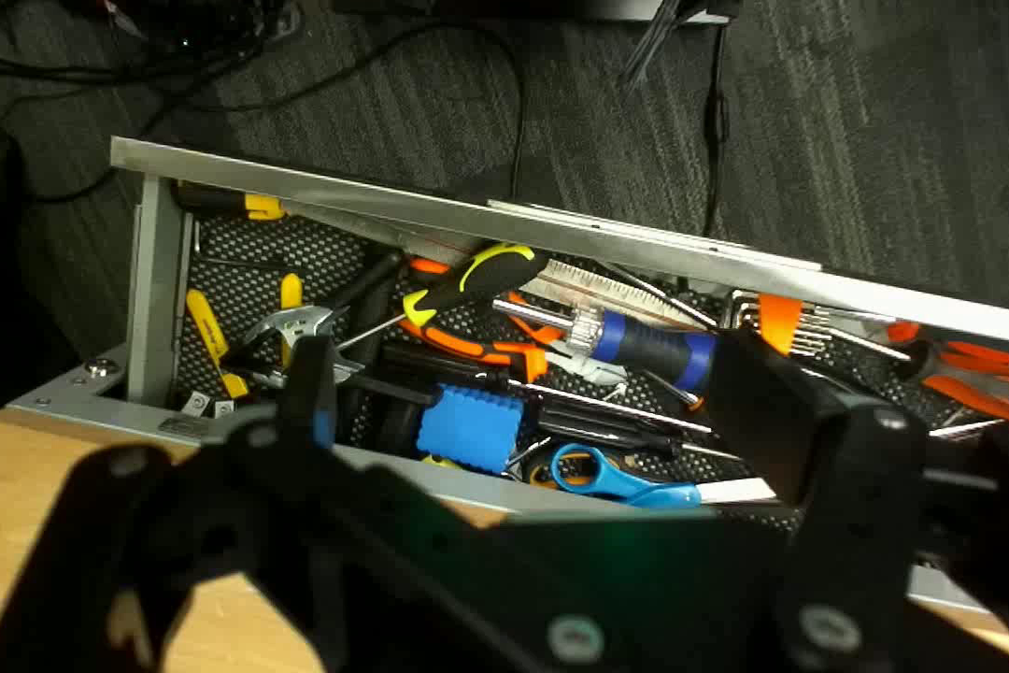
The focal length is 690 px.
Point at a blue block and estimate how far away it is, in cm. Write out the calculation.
Pixel: (473, 422)
Edges: (422, 416), (516, 438)
Span in pixels = √((516 - 422)² + (438 - 416)²) = 97 px
Physical span ≈ 6.6 cm
Depth = focal length × physical span / span in pixels = 690 × 6.6 / 97 = 46.9 cm
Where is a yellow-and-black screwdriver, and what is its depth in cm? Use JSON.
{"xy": [505, 264], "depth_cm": 41.7}
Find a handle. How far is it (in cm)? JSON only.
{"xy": [663, 351], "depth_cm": 45.0}
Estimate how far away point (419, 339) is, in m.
0.48
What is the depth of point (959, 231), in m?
0.99
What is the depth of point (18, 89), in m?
1.22
